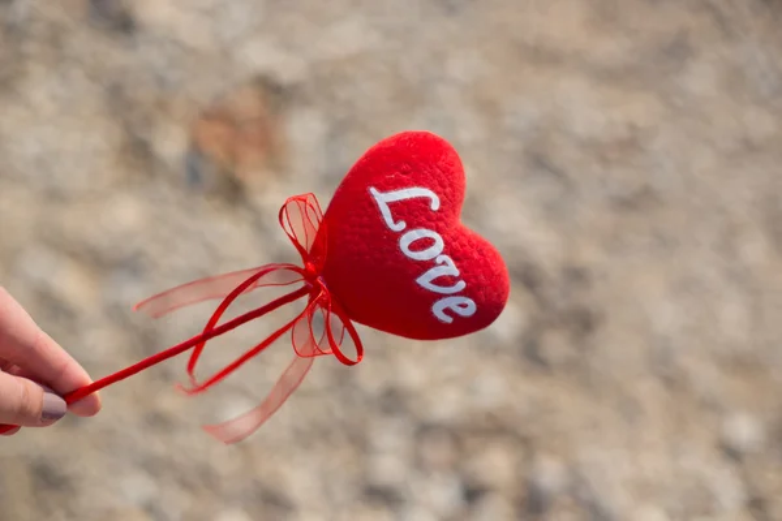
The camera sees the red plush heart at (412, 244) at a depth of 40 cm.
The width of the red plush heart at (412, 244) is 6 cm.
The camera sees the ribbon tail at (210, 289) at a depth of 47 cm.
The estimate for the length of the ribbon tail at (210, 289) is 7 cm.
The real-world length of the "love" lettering at (426, 253) comes to approximately 4 cm.
